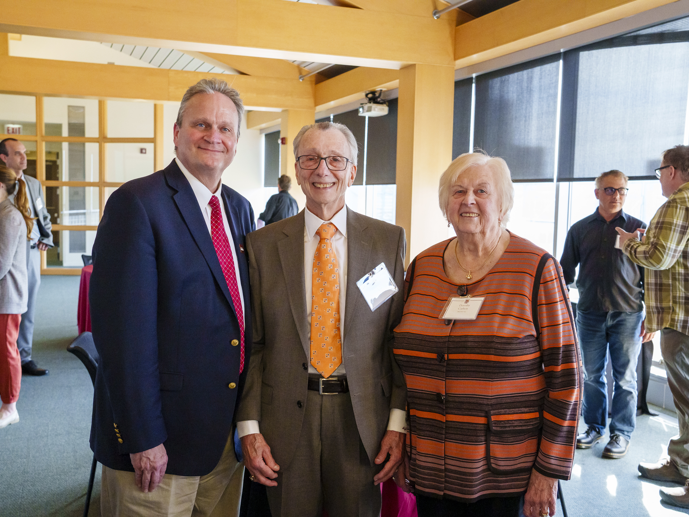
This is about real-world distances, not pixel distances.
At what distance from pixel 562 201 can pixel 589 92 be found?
1094 mm

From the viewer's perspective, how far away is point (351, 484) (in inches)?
66.6

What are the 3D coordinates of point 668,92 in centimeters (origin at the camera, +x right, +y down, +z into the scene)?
(262, -134, 443)

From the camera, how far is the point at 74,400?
449 centimetres

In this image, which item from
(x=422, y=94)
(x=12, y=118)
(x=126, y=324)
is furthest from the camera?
(x=12, y=118)

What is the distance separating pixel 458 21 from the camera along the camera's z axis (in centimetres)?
636

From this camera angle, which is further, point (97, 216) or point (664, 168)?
point (97, 216)

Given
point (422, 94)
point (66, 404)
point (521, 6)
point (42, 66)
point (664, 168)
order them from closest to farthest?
point (664, 168)
point (66, 404)
point (521, 6)
point (422, 94)
point (42, 66)

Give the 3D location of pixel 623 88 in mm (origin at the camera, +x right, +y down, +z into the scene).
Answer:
(2442, -1489, 4807)

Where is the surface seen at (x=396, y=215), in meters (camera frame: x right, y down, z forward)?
(0.65, -0.54, 6.74)

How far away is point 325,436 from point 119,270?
80 centimetres

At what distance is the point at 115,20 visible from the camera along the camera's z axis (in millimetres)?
5375

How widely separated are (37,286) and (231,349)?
4.24m

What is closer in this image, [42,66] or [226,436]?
[226,436]

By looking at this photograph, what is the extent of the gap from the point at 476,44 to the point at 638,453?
438 cm

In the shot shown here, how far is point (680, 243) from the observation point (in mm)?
3096

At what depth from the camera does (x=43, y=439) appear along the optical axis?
3.74 m

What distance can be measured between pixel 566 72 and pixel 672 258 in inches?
117

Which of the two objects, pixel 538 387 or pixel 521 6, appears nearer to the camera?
pixel 538 387

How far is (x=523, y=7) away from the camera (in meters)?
5.37

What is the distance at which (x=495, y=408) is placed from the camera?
5.24ft

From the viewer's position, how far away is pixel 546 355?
5.25ft

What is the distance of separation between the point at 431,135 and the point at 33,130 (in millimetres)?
9703
